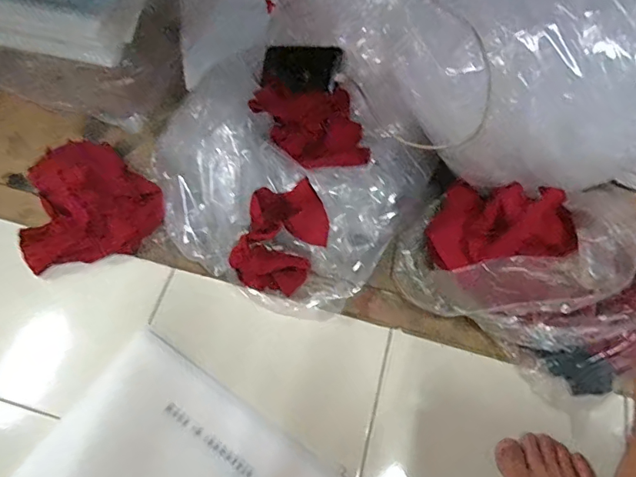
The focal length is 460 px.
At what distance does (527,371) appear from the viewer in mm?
578

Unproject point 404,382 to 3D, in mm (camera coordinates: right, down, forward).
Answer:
(109, 183, 584)

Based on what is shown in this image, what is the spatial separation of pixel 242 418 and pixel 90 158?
1.300 ft

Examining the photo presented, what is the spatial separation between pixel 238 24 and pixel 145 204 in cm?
37.2

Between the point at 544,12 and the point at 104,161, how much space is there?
554 mm

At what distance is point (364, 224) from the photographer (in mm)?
581

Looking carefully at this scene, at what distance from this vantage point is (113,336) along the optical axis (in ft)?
1.885

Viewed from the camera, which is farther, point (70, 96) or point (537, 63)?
point (70, 96)

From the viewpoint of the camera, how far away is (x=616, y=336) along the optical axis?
21.66 inches

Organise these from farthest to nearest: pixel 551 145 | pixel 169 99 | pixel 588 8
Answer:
pixel 169 99 > pixel 551 145 > pixel 588 8

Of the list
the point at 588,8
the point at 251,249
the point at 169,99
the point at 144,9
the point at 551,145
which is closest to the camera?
the point at 588,8

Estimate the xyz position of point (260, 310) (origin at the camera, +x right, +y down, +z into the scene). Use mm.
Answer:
(-74, 93, 595)

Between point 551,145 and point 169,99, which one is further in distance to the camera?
point 169,99

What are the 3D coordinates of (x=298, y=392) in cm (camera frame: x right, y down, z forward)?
(-2.3, 18.6, 55.7)

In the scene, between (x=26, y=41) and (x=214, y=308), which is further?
(x=26, y=41)

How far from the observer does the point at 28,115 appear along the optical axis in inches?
27.99

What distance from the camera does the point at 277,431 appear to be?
1.748ft

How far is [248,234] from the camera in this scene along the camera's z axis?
586mm

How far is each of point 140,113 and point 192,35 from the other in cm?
17.8

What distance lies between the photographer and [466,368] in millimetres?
590

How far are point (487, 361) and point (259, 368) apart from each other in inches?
11.34

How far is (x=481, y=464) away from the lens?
55.7 centimetres

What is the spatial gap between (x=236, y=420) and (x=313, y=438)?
9.2cm
